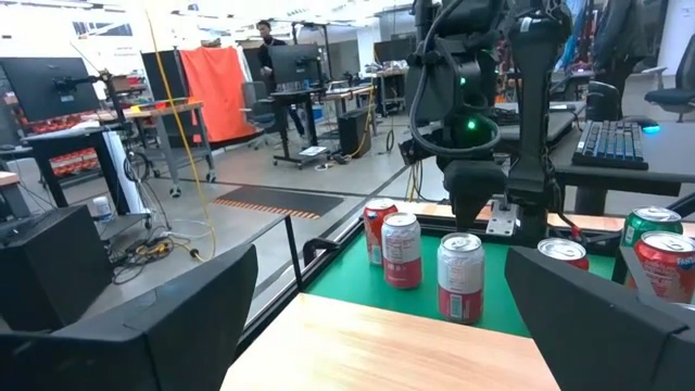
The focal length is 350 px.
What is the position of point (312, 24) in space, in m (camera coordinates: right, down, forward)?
(-0.581, -2.636, 5.293)

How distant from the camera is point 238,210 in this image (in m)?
3.409

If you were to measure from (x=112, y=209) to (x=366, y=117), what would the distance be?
314.4 centimetres

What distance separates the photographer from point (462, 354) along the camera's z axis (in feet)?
1.327

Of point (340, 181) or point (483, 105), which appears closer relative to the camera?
point (483, 105)

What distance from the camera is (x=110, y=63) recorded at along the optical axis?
5001 mm

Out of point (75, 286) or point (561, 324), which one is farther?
point (75, 286)

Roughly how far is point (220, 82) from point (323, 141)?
183.4cm

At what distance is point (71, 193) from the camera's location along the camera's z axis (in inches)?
151.55

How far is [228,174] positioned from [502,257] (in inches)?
174.35

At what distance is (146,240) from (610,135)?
3198mm

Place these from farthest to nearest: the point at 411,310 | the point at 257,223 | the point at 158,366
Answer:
the point at 257,223
the point at 411,310
the point at 158,366

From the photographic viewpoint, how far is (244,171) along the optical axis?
4.666m

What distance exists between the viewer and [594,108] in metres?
1.634

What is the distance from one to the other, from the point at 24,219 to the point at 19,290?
0.507m

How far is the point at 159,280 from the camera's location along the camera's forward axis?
2385mm

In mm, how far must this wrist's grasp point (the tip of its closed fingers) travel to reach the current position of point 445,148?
327

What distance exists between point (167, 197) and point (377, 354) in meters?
4.204

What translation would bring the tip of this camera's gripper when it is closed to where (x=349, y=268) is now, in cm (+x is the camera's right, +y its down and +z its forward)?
(-1.3, 11.8, 57.8)

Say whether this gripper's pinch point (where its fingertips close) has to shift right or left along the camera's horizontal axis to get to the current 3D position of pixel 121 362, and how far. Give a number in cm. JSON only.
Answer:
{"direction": "left", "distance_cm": 4.4}

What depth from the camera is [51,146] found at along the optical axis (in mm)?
2596

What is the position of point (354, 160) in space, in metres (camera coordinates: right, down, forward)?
(0.051, -0.502, 4.585)

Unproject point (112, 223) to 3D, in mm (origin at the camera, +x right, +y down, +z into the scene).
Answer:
(-2132, 218, 3118)

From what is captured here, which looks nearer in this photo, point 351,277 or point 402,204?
point 351,277

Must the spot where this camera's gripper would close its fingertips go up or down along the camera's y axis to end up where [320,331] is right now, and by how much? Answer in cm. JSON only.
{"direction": "down", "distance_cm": 15.8}

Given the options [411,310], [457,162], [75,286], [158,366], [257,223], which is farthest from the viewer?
[257,223]

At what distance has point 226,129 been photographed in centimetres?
549.9
